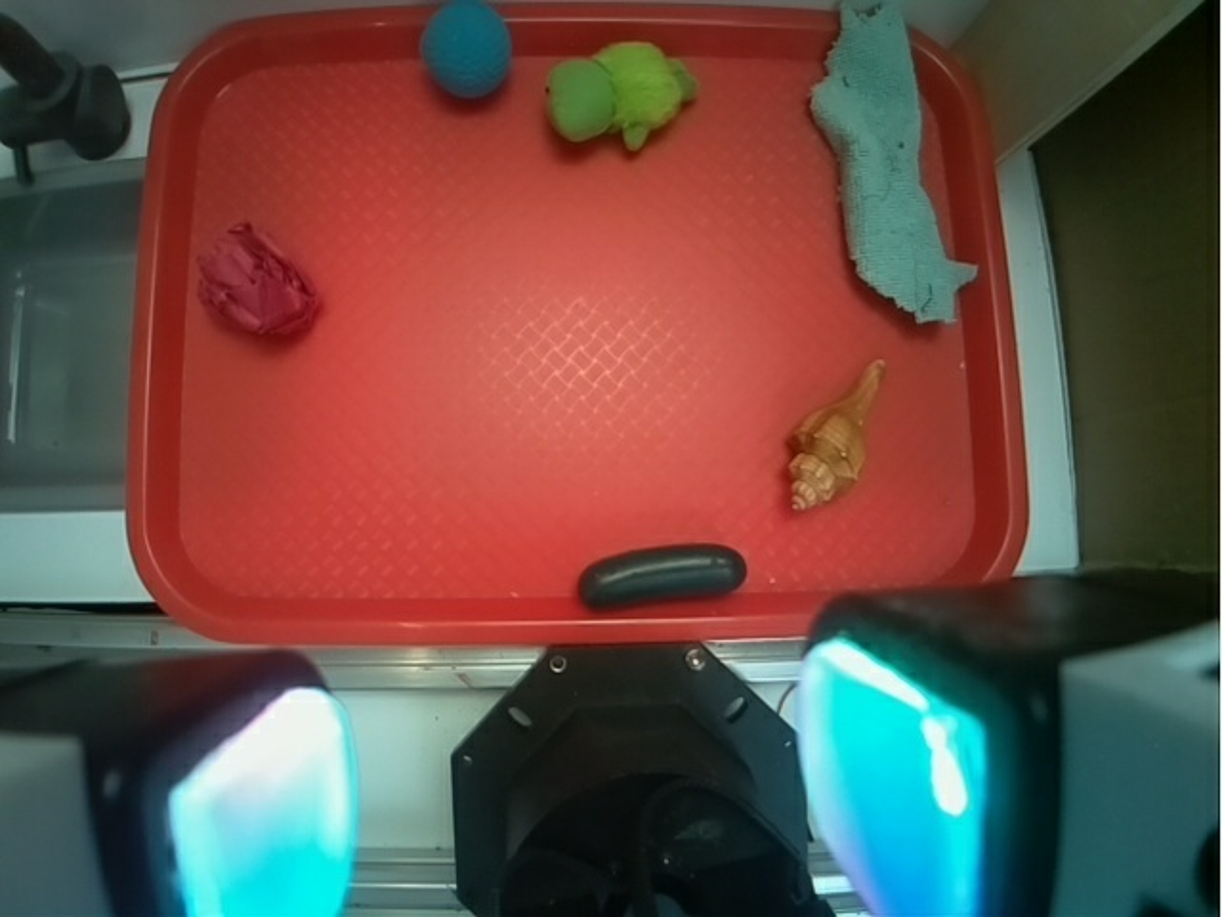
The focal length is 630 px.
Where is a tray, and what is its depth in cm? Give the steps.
Pixel: (669, 421)
Endpoints: (136, 323), (1011, 323)
Size in the image = 1011 − 136 = 875 px
Physical size ≈ 39.9 cm
Distance from the camera = focal length × physical size ÷ size in the image = 630 × 39.9 ÷ 875 = 28.7 cm
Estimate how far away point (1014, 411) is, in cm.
27.4
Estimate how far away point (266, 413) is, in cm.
28.6
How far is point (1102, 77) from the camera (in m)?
0.22
